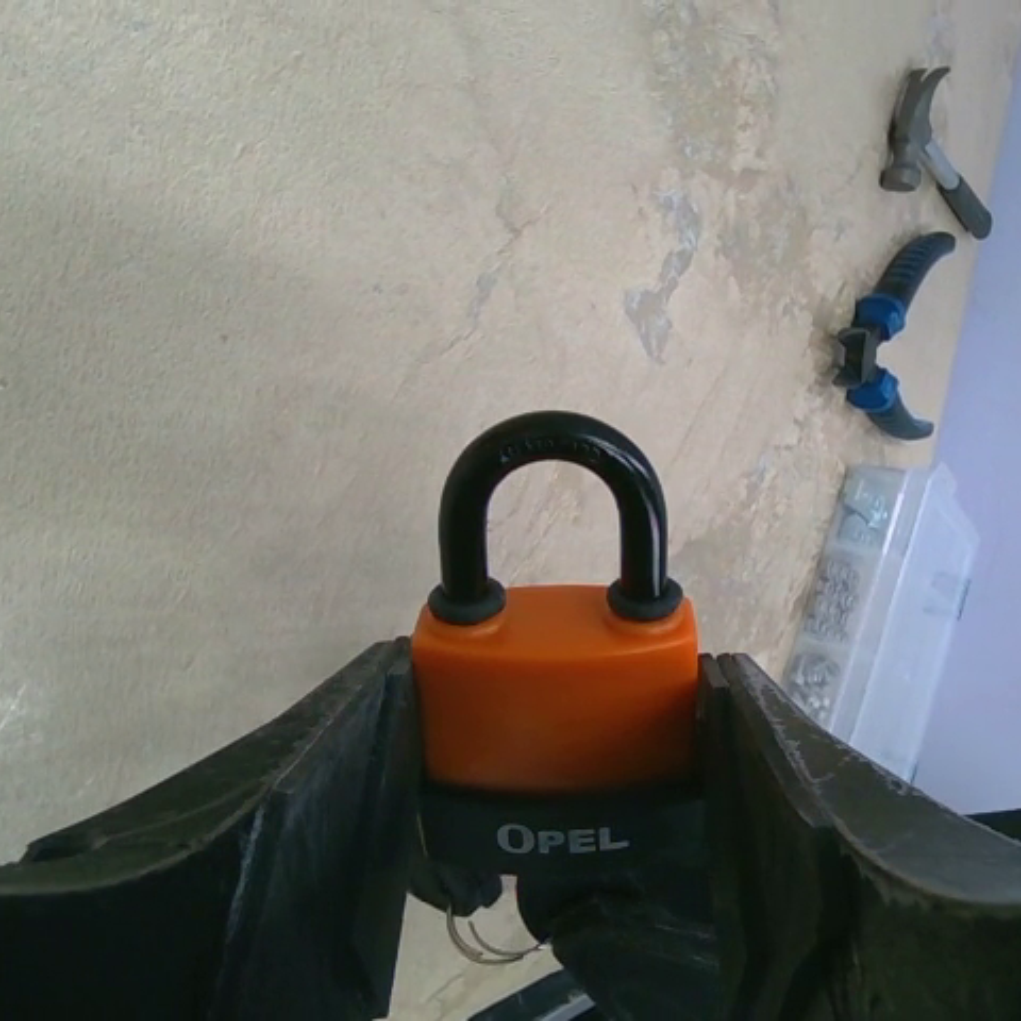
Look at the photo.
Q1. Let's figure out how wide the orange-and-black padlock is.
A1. Approximately 4.0 cm.

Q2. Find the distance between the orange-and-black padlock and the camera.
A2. Approximately 12.6 cm.

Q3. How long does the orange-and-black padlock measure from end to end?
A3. Approximately 6.7 cm.

